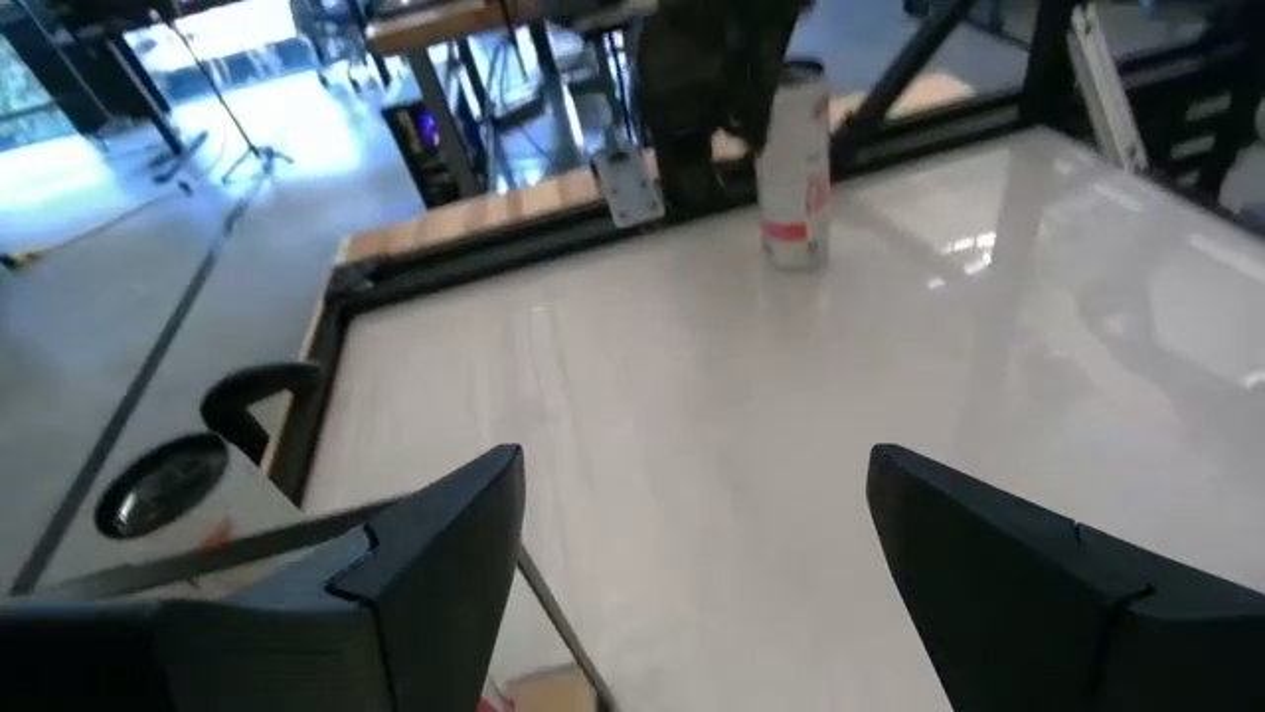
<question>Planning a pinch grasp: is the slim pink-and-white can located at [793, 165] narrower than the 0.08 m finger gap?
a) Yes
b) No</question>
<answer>a</answer>
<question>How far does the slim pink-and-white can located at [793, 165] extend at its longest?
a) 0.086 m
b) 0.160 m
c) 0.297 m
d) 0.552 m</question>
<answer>b</answer>
